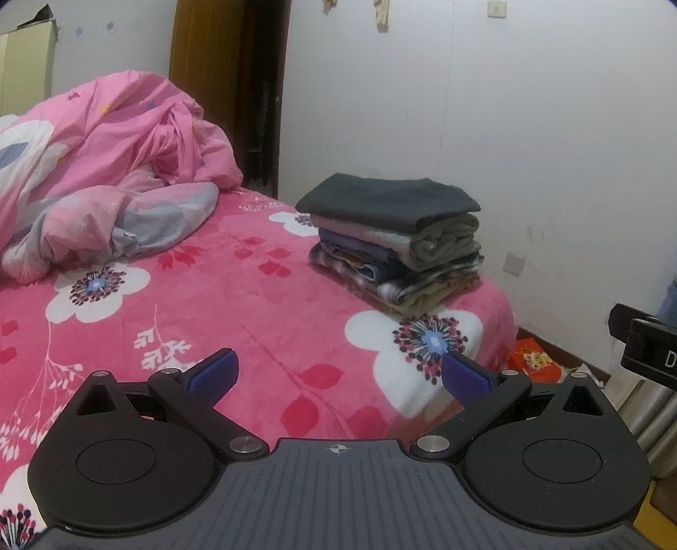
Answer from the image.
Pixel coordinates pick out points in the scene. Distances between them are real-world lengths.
> How far is the spot at (455, 217) located from the spot at (252, 147)? Roughly is fine. Don't use digits.
two thousand six hundred fifty-one millimetres
> Based on this photo, what's the distance between the spot at (309, 86) and the pink flowered bed near (237, 305)? Roughly is fine. Don't use digits. If it isn't there, say 'skip'.
one thousand seven hundred twenty-seven millimetres
> Do you see a rumpled pink quilt anywhere? (yes/no)
yes
> Can you tell how far the spot at (515, 202) is from the camera? Roughly is fine. Don't use digits.
one thousand ninety-seven millimetres
